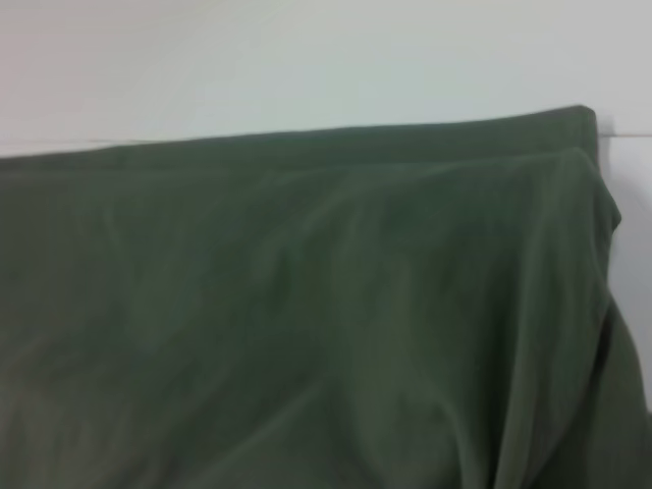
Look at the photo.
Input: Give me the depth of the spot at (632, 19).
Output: Looking through the camera, the spot at (632, 19) is about 36 cm away.
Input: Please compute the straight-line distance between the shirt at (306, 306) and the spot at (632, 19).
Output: The direct distance between the shirt at (306, 306) and the spot at (632, 19) works out to 25 cm.
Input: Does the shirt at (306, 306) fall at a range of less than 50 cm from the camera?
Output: yep
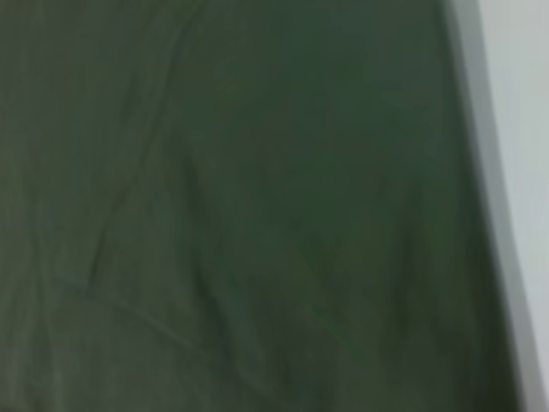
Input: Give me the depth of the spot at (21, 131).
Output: Looking through the camera, the spot at (21, 131) is about 35 cm away.
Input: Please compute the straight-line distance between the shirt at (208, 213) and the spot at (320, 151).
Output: The direct distance between the shirt at (208, 213) and the spot at (320, 151) works out to 5 cm.
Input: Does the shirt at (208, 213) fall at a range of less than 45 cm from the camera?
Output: yep
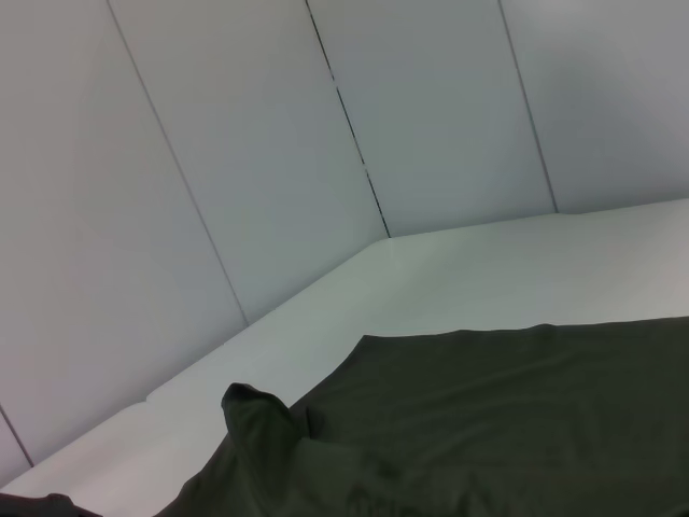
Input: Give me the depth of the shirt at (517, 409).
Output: Looking through the camera, the shirt at (517, 409) is about 56 cm away.
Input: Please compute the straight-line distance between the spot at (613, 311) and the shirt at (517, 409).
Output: The direct distance between the spot at (613, 311) and the shirt at (517, 409) works out to 18 cm.
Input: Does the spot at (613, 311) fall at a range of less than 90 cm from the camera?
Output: yep
